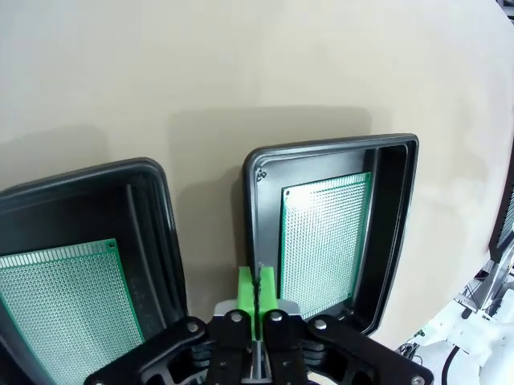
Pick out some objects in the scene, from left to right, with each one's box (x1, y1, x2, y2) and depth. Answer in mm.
- black plastic tray: [0, 158, 187, 384], 130 mm
- green perforated circuit board: [0, 239, 143, 385], 129 mm
- black plastic tray: [243, 134, 418, 334], 192 mm
- green perforated circuit board: [280, 172, 371, 318], 195 mm

